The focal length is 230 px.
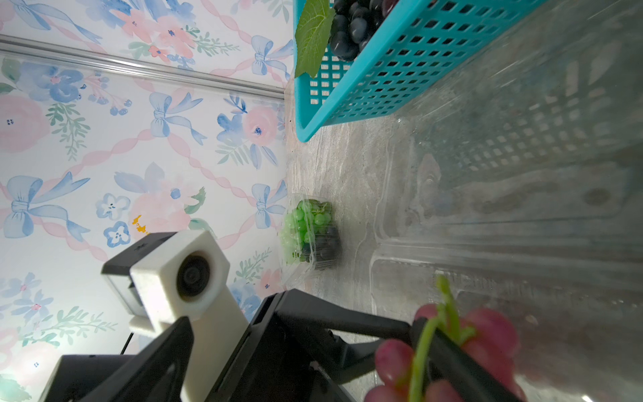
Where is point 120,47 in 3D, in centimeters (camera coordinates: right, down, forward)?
(-54.0, -40.7, 63.8)

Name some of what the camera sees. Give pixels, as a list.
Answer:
- clear container (295, 271)

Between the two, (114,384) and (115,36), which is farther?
(115,36)

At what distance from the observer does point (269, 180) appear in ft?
2.66

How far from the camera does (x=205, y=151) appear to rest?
73.7 centimetres

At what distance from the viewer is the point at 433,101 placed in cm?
23.9

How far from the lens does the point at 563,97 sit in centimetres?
14.5

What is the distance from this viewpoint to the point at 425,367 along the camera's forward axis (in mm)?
91

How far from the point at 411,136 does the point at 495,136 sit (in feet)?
0.30

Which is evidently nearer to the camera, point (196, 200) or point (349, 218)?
point (349, 218)

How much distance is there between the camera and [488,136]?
0.19m

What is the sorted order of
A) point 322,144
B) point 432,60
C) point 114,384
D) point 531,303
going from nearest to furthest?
point 114,384, point 531,303, point 432,60, point 322,144

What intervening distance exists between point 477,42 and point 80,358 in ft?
1.07

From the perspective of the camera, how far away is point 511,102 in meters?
0.17

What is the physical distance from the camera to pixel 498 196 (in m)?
0.18

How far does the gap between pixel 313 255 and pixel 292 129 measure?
20.08 inches

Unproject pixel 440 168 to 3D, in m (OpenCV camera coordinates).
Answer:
(0.132, -0.031, 0.228)

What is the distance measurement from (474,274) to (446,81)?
6.83 inches
